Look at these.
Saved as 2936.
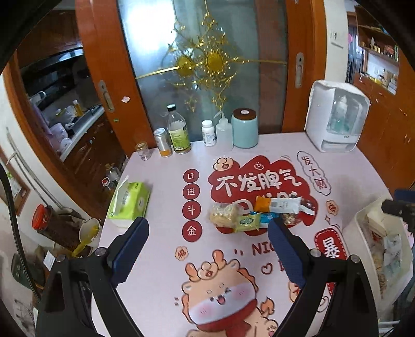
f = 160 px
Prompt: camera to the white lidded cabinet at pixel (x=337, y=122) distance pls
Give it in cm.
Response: 45.2cm

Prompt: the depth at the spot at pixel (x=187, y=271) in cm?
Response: 33.4cm

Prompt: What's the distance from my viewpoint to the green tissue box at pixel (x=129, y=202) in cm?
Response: 41.0cm

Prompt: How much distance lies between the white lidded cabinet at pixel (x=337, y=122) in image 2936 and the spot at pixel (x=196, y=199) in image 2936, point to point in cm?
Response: 62.7cm

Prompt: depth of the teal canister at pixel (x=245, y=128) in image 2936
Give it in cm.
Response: 54.6cm

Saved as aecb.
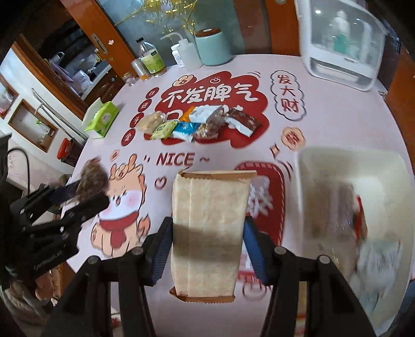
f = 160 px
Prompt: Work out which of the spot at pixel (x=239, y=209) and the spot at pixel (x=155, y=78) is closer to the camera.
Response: the spot at pixel (x=239, y=209)

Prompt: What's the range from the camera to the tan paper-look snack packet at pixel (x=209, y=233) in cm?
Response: 11.0cm

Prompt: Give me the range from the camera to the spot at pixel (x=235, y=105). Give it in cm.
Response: 35.2cm

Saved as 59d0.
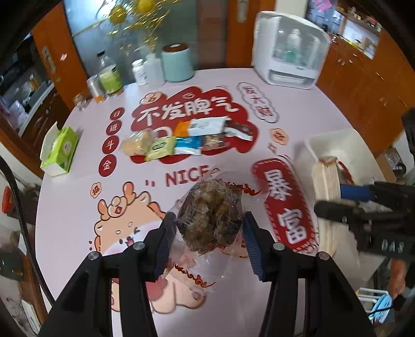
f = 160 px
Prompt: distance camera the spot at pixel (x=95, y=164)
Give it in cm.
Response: 33.9cm

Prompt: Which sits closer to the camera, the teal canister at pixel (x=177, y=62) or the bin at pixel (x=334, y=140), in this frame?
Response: the bin

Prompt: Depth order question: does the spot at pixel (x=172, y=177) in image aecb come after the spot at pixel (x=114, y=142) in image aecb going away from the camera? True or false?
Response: false

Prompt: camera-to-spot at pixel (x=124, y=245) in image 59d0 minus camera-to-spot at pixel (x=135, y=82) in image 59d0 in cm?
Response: -27.3cm

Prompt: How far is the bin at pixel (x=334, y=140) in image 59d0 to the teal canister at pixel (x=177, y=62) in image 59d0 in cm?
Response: 53.0cm

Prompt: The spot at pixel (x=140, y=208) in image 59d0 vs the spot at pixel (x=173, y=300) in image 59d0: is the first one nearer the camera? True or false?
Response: false

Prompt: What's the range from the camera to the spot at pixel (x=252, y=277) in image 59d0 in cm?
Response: 22.6cm

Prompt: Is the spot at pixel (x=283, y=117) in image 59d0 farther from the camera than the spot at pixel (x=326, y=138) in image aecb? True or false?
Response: true

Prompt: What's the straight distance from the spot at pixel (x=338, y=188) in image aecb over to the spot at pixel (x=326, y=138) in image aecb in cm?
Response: 13.6cm

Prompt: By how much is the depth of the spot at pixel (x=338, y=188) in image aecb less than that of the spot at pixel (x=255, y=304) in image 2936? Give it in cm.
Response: 7.9cm

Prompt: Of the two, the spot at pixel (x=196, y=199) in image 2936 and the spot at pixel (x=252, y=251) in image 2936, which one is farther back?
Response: the spot at pixel (x=196, y=199) in image 2936

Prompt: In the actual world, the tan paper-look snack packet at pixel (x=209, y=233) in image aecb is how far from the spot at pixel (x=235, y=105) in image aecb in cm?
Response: 33.2cm

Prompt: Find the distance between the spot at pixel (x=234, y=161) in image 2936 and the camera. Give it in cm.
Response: 57.2cm

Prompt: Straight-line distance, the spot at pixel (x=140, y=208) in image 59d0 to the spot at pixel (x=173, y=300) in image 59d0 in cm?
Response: 18.6cm

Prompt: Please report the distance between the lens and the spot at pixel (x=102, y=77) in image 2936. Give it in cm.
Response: 44.8cm

